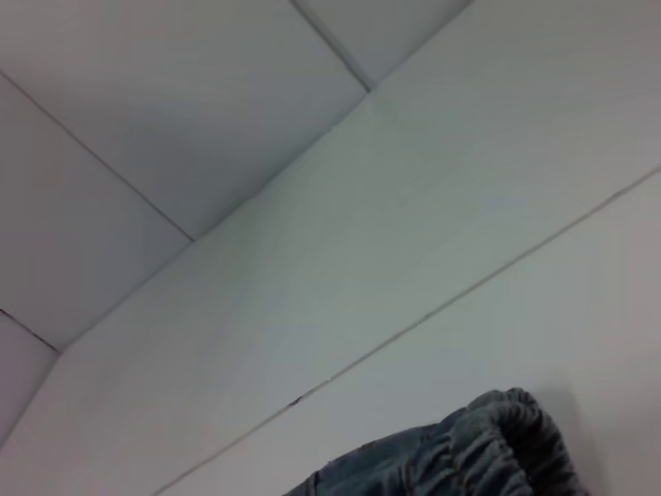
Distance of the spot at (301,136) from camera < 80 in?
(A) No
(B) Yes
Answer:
B
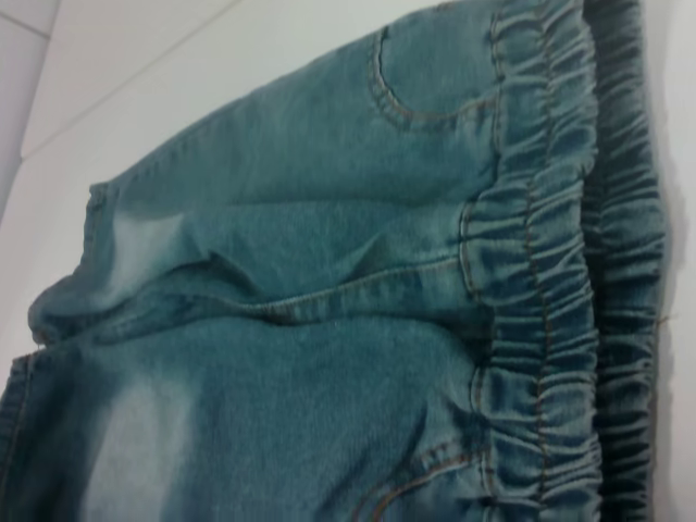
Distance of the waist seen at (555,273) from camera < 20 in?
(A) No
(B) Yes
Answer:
B
